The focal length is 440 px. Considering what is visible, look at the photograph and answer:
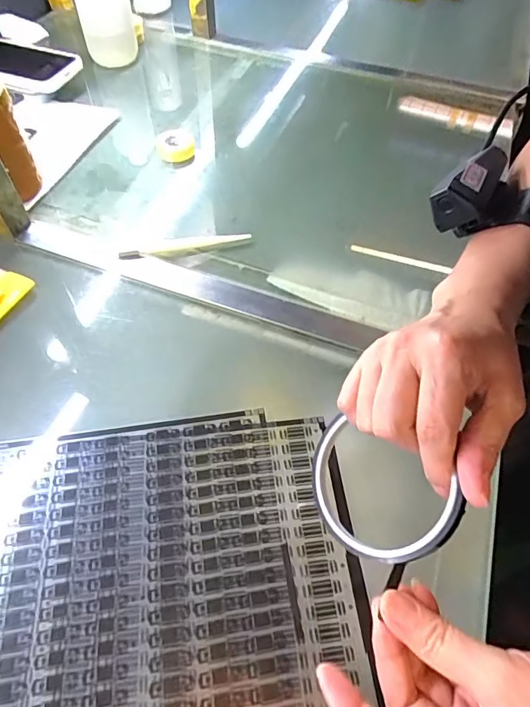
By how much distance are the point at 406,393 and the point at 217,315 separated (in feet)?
0.759

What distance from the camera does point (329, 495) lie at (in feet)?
0.853

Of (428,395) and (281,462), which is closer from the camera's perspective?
(428,395)

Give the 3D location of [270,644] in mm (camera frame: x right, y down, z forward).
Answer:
(4, 175, 267)

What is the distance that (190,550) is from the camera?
294 millimetres

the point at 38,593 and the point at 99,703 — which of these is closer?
the point at 99,703

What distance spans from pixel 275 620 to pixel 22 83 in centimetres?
68.4

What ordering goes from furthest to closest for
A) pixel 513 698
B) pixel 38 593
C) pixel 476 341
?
pixel 38 593, pixel 476 341, pixel 513 698

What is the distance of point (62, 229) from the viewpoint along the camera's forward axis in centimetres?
47.6

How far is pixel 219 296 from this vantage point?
0.421 meters

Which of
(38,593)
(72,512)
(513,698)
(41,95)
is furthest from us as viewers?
(41,95)

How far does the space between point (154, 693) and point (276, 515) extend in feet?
0.397

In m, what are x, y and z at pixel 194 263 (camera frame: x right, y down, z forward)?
(-0.071, -0.091, 0.449)

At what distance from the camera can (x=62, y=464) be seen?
324mm

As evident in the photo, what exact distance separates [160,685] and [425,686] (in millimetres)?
147

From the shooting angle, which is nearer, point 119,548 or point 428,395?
point 428,395

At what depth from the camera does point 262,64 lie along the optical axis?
71.6 cm

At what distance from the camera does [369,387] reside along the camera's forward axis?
0.242 meters

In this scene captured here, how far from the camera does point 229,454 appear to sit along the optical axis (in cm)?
33.2

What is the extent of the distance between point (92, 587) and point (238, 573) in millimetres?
92

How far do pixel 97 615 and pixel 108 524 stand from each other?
2.10 inches

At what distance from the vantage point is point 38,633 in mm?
266

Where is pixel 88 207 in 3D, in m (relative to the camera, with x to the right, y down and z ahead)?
(-0.197, -0.163, 0.496)
